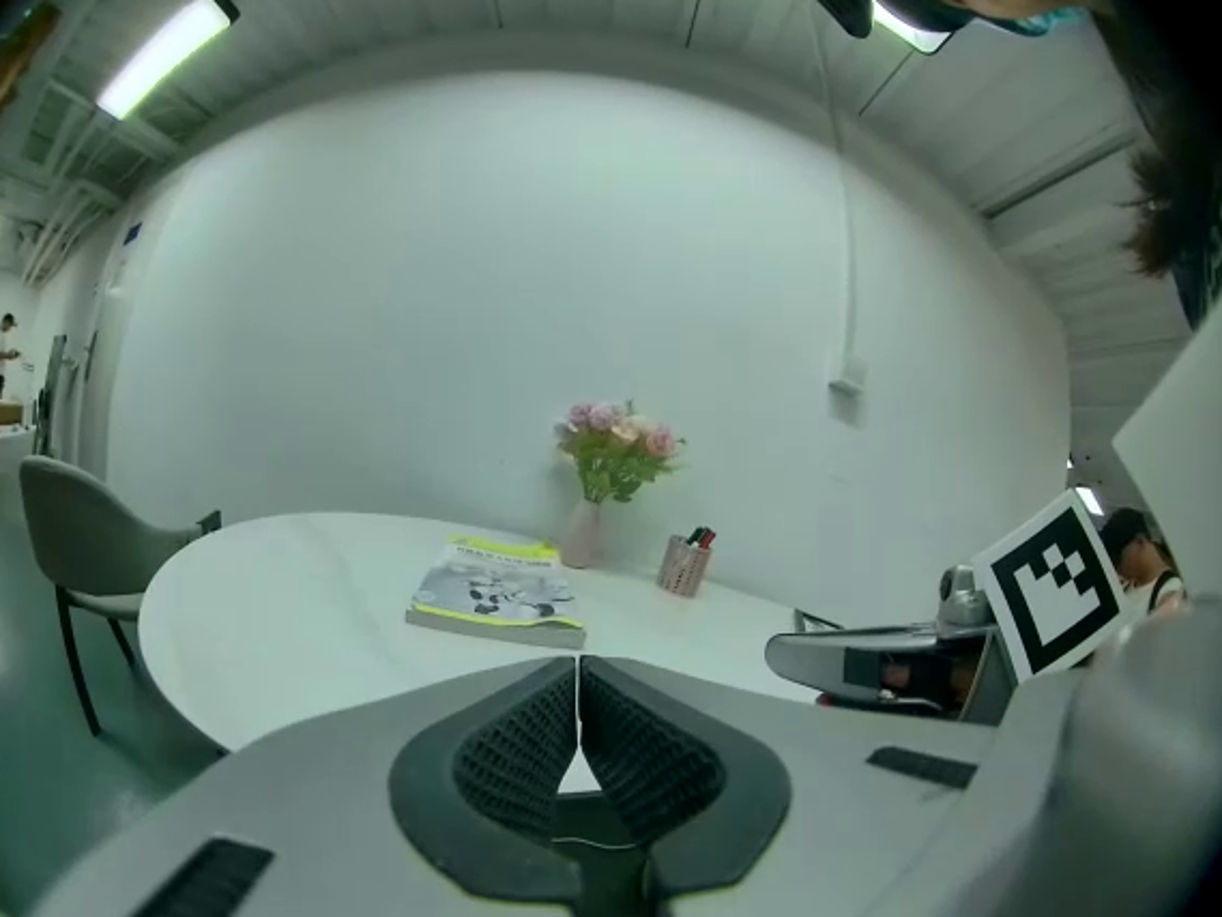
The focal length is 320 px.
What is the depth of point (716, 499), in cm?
72.3
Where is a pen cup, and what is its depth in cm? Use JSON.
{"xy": [686, 563], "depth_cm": 57.9}
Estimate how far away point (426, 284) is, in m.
0.665
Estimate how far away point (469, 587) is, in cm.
37.9
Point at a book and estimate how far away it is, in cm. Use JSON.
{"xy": [495, 591], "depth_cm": 38.7}
